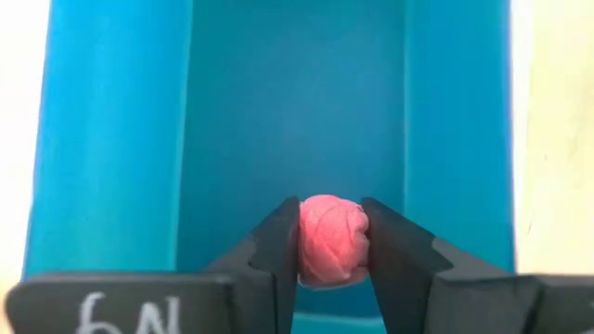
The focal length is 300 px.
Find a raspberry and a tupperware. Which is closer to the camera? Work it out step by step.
Raspberry: at (333, 238), depth ≈ 8.8 cm
Tupperware: at (297, 102), depth ≈ 14.6 cm
Compare the depths: 8.8 < 14.6
Closer: raspberry
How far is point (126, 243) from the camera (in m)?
0.116
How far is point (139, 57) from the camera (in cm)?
12.4
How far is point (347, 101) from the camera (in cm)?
14.4
